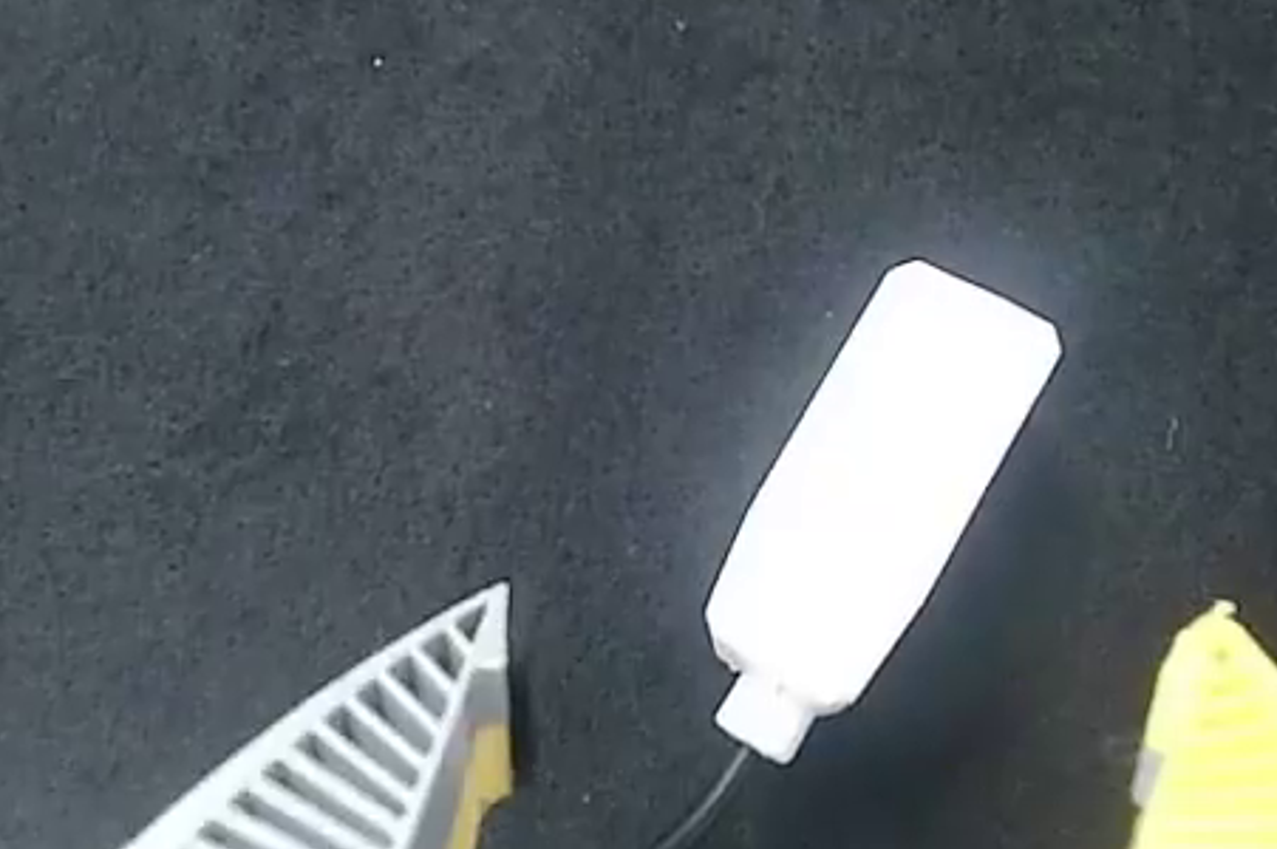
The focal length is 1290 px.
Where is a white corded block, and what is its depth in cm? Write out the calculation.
Pixel: (896, 448)
Edge pixels: (734, 734), (987, 292)
Size in the image = √((987 − 734)² + (734 − 292)²) = 509 px
True size ≈ 5.5 cm
Distance = focal length × true size ÷ size in the image = 1290 × 5.5 ÷ 509 = 13.9 cm
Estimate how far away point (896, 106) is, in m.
0.177
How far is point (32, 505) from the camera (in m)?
0.182
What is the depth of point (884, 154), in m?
0.175
